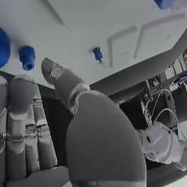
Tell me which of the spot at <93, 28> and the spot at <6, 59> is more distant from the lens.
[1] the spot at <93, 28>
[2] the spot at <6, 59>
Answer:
1
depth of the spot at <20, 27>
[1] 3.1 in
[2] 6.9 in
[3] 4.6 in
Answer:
1
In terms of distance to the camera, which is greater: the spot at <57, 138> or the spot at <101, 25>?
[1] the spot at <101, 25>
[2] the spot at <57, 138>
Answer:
2
